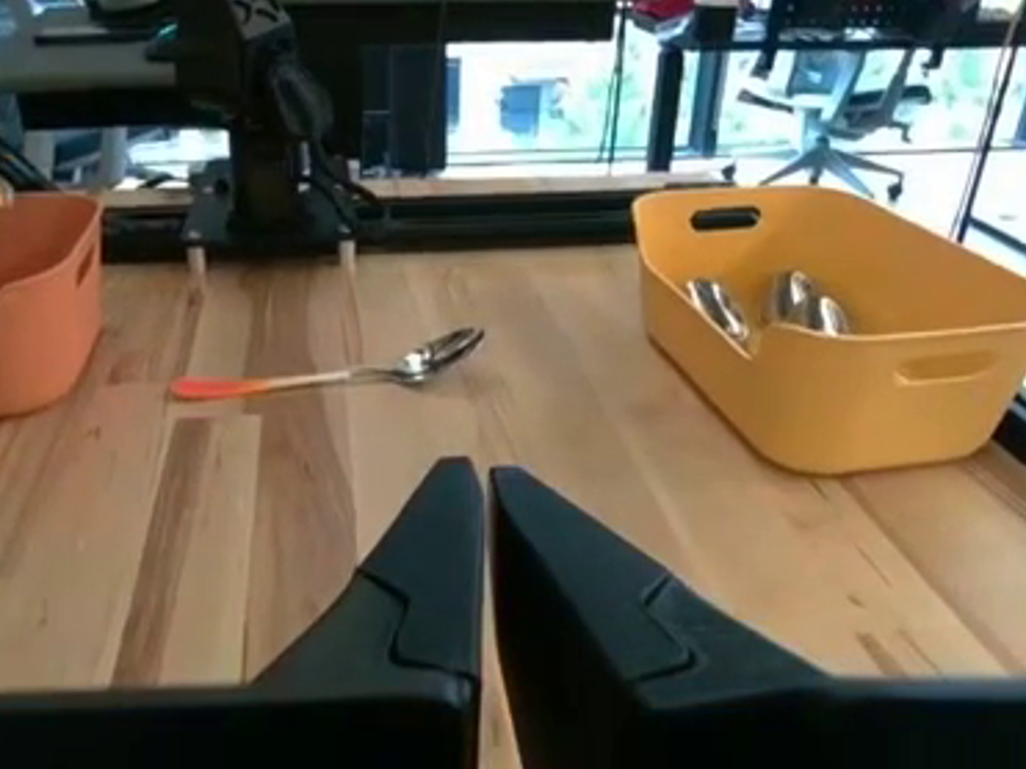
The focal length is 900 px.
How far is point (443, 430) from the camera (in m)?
0.452
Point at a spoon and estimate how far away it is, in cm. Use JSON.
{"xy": [435, 355], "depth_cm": 50.4}
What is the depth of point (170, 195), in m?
0.746
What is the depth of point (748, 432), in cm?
43.3
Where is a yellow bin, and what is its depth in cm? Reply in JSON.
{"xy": [889, 396], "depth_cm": 38.6}
